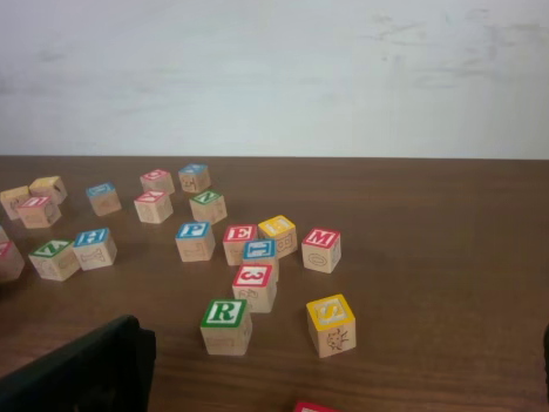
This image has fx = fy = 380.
Input: If the image is rotated 180 degrees, which side of the red-lettered block near (0,257) does the yellow block near (331,313) end up on: right or left?
Output: left
Input: Which way, rightward or leftward in the camera's view, must the red-lettered block near (0,257) be slid to knock into the yellow block near (331,313)?
Output: rightward
